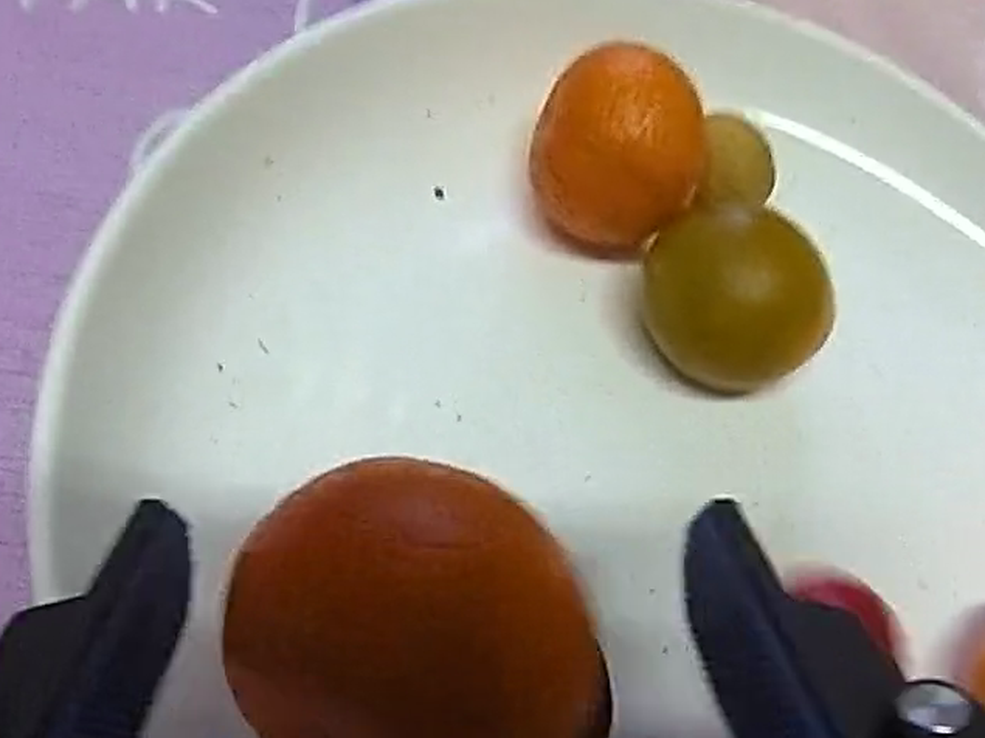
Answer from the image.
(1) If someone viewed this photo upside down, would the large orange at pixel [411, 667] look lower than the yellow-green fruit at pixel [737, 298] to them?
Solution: No.
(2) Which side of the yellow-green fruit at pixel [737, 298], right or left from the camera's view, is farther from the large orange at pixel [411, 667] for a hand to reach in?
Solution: Right.
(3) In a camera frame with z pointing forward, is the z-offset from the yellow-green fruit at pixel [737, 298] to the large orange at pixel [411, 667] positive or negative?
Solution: Negative.
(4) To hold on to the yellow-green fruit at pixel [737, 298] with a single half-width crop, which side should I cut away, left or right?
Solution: Left.
